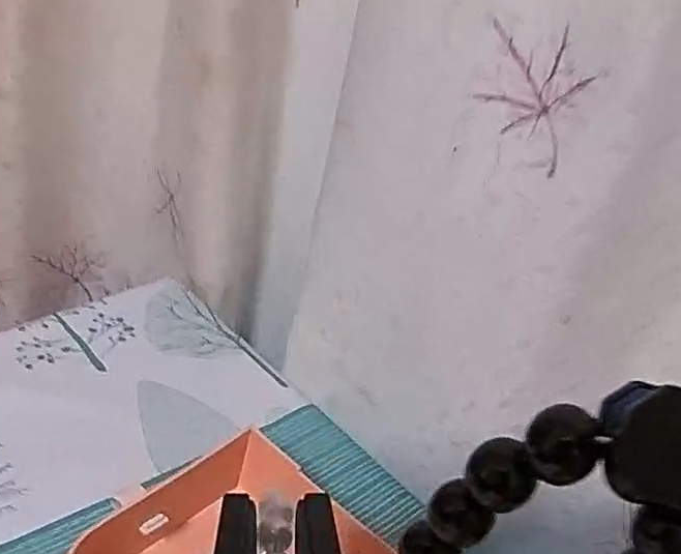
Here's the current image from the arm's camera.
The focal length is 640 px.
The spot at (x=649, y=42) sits 0.21 meters from the camera.
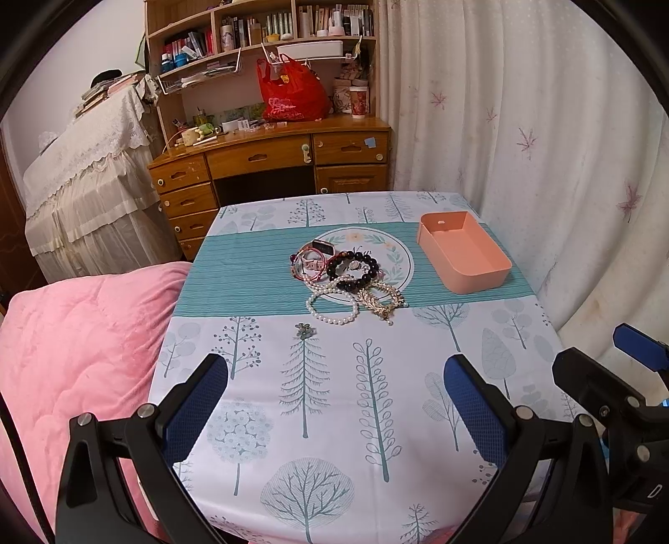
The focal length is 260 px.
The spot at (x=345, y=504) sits 0.20 meters from the camera.
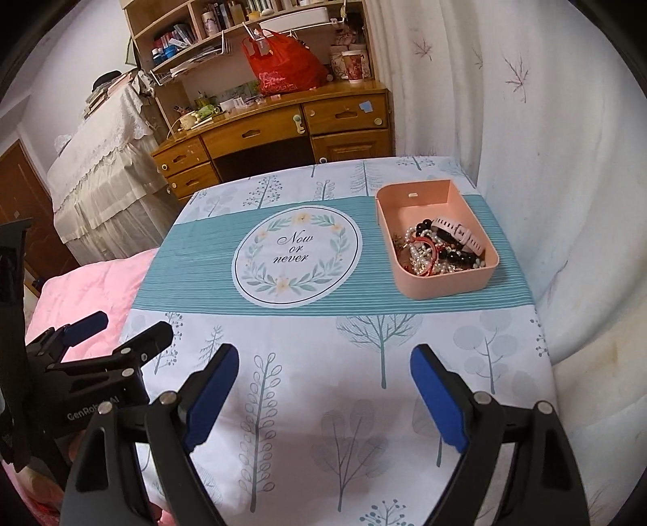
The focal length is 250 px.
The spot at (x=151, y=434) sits 0.05 meters from the camera.
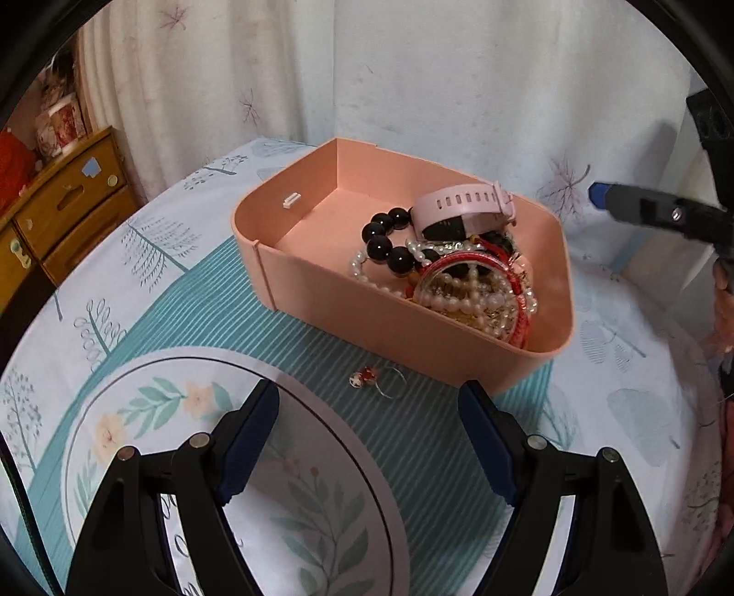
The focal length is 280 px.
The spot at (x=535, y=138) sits 0.21 meters from the camera.
